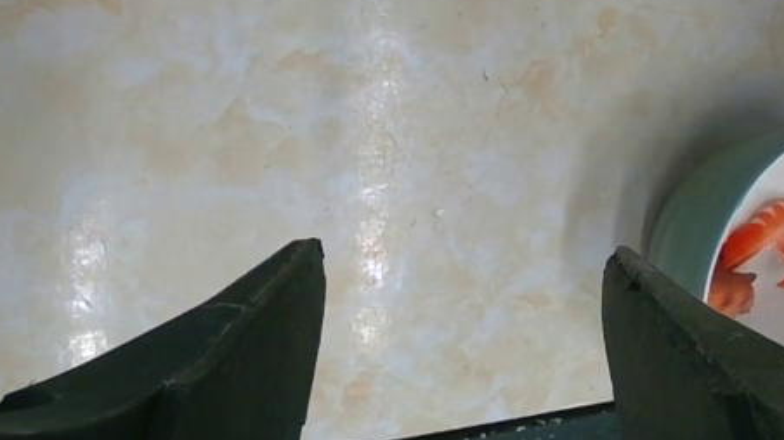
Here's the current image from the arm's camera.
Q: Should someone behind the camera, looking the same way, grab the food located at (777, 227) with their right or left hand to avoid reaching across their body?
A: right
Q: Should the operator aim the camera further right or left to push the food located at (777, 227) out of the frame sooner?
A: left
